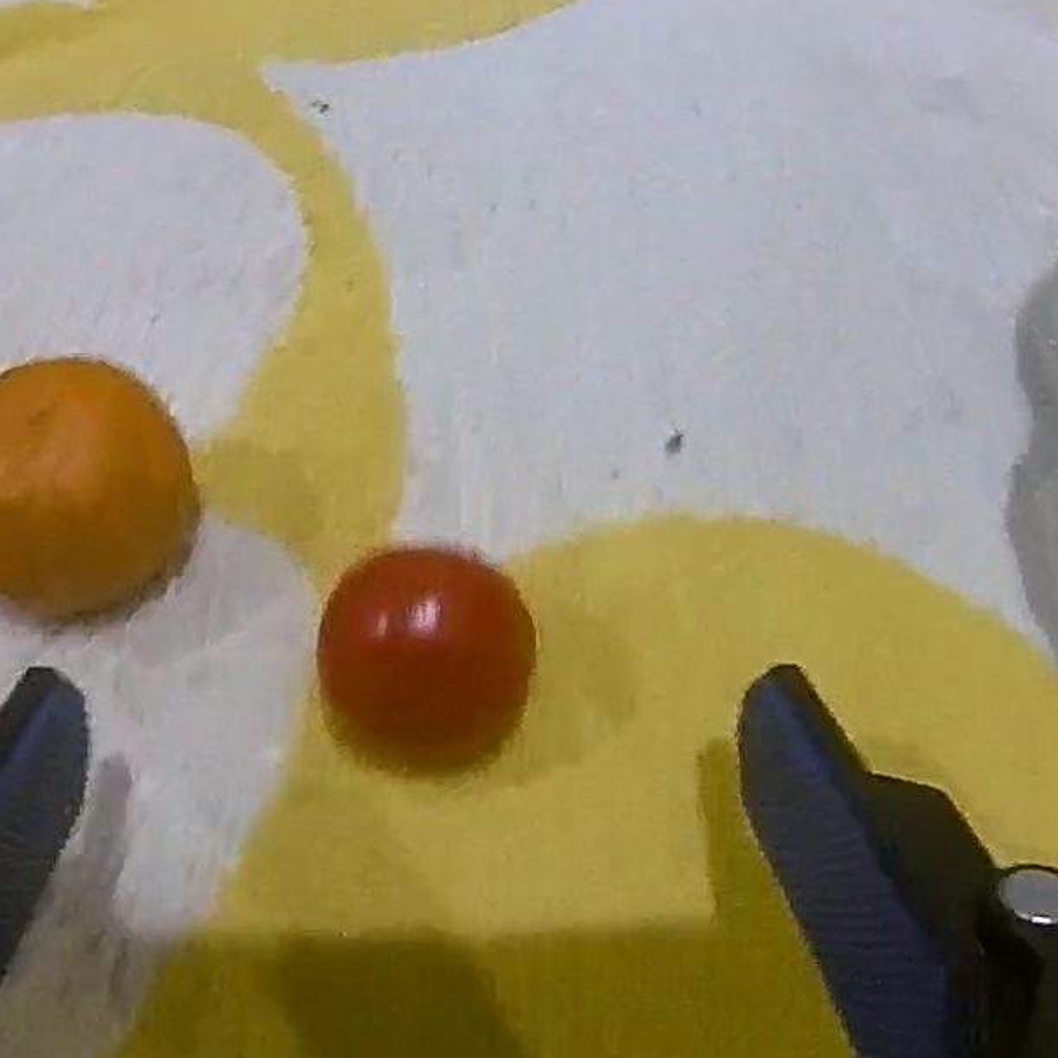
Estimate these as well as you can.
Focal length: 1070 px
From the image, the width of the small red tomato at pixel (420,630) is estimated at 0.027 metres.
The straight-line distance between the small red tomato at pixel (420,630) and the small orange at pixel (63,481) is 0.055 metres.
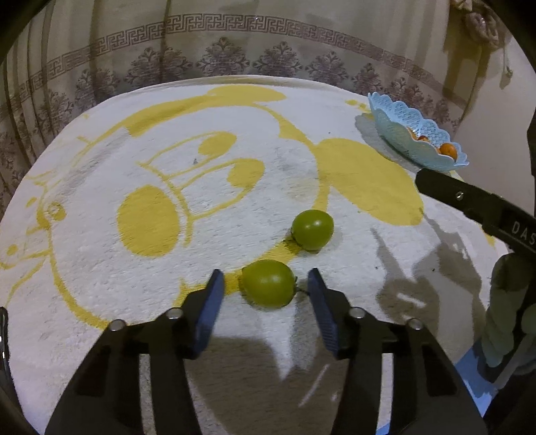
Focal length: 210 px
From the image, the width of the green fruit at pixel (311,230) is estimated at 0.029 metres.
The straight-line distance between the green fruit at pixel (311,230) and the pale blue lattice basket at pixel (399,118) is 0.385 metres.
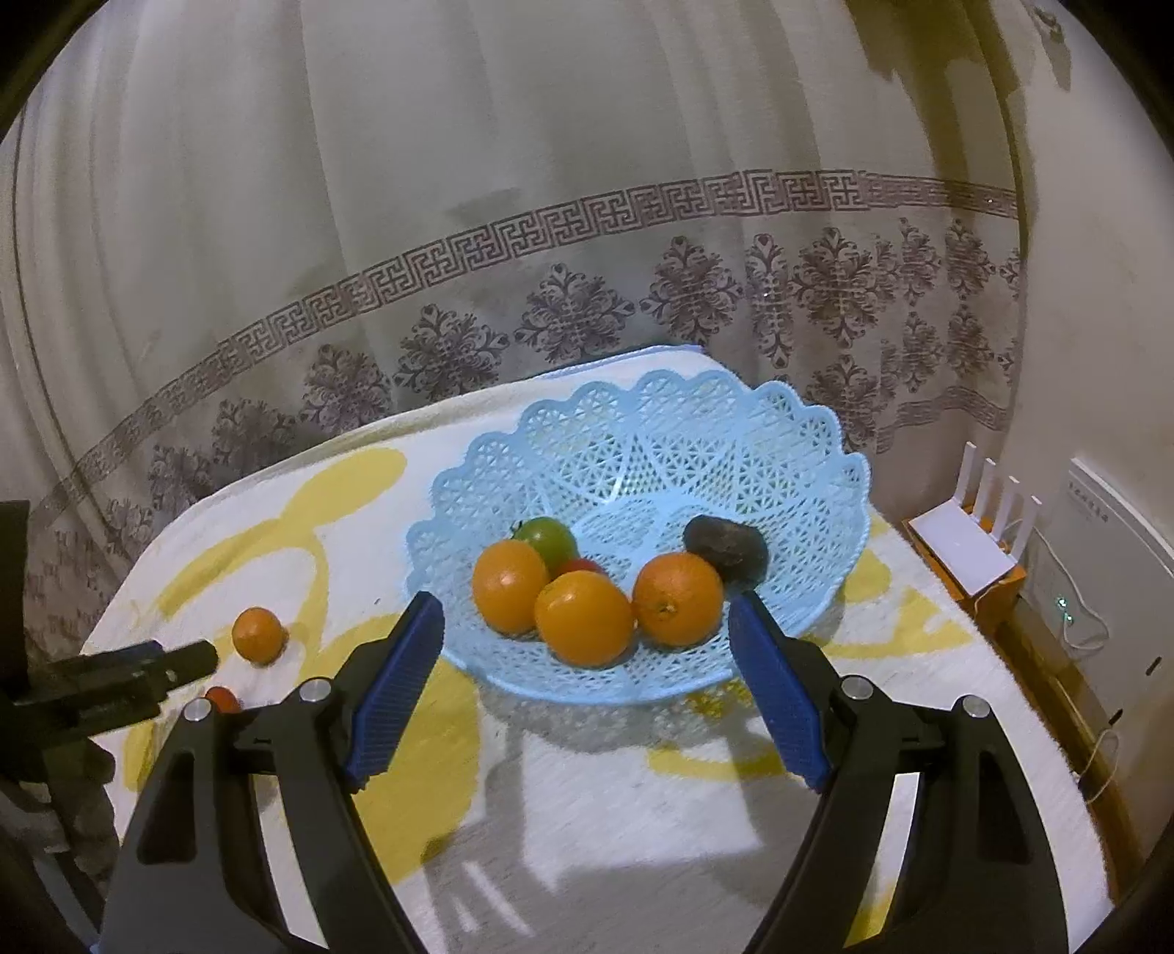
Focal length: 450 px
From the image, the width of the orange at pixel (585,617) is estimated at 0.036 metres.
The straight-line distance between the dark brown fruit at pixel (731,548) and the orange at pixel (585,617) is 0.070 metres.
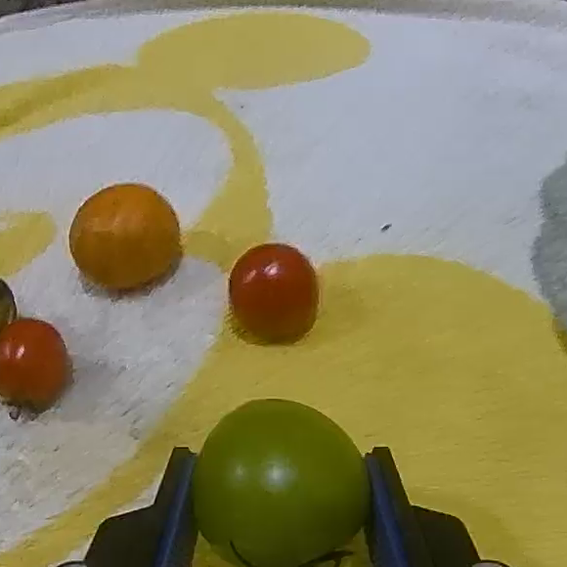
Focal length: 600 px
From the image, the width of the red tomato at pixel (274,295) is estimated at 0.027 metres.
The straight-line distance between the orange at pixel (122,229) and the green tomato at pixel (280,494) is 0.126 metres.
